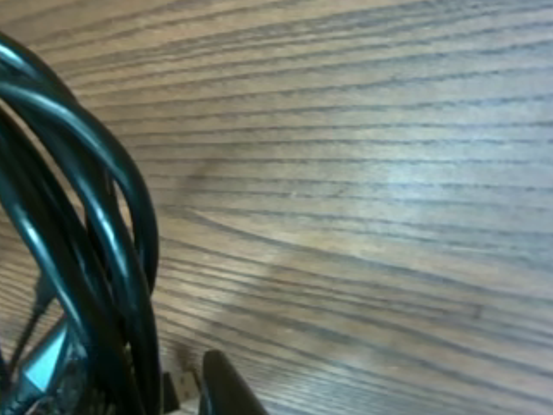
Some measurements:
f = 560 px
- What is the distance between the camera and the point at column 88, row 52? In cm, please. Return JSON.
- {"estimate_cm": 27.3}
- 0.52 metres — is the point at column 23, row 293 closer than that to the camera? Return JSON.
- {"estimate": true}
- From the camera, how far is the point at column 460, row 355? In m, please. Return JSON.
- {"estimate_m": 0.219}
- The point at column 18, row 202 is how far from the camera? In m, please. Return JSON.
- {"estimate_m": 0.091}
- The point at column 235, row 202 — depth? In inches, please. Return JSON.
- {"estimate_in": 9.7}
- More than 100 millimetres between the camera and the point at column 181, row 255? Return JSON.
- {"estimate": true}
